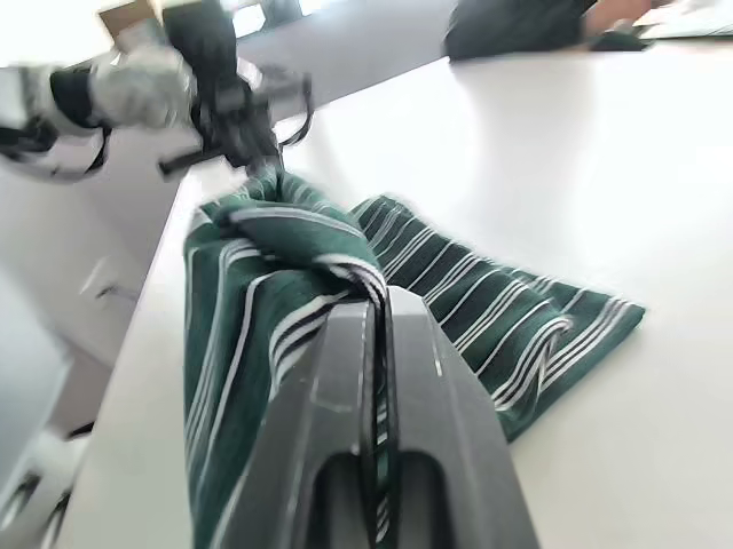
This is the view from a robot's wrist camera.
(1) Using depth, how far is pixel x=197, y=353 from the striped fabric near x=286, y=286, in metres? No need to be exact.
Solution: about 0.06 metres
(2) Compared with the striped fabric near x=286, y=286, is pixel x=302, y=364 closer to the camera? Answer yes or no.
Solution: yes
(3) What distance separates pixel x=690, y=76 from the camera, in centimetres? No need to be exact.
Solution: about 39 centimetres
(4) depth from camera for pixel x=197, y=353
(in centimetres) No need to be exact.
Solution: about 14 centimetres
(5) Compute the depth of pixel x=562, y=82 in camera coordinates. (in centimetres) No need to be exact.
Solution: about 49 centimetres
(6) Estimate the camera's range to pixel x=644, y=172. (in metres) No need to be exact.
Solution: about 0.28 metres
